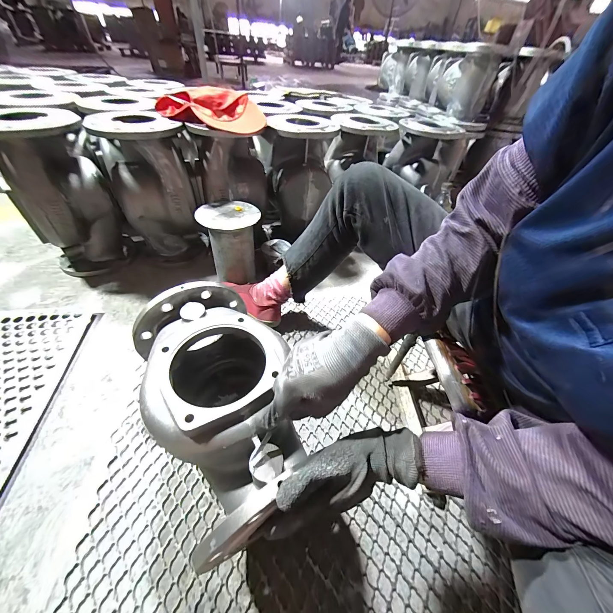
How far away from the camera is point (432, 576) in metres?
0.383

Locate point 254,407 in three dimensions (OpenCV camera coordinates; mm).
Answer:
(-67, 130, 336)

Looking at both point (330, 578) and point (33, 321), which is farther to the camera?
point (33, 321)

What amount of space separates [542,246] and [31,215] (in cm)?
92.1

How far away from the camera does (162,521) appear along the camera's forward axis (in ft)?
1.317

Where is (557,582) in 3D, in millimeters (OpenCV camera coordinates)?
(175, 192, 182)

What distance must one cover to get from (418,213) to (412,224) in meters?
0.021

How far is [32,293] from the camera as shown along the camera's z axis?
0.691 m

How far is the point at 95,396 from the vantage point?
20.78 inches

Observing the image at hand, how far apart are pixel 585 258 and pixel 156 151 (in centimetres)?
78.1

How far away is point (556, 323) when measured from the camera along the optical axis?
19.5cm

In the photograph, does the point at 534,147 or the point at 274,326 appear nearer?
the point at 534,147

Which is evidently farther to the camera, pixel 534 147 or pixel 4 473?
pixel 4 473

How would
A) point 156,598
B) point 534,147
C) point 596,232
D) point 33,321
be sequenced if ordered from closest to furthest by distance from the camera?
point 596,232 < point 534,147 < point 156,598 < point 33,321

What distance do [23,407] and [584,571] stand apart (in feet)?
2.573

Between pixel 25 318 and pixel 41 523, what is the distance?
0.467 m

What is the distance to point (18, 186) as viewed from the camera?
0.566m

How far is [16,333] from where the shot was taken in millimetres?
596

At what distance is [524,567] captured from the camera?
0.207 metres

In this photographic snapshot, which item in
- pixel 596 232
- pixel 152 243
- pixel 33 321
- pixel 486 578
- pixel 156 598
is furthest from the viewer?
pixel 152 243

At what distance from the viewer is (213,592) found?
1.163 ft

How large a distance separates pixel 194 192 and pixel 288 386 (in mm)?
673

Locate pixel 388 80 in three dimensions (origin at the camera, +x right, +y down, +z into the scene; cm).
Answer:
(40.3, -110.6, 128.2)
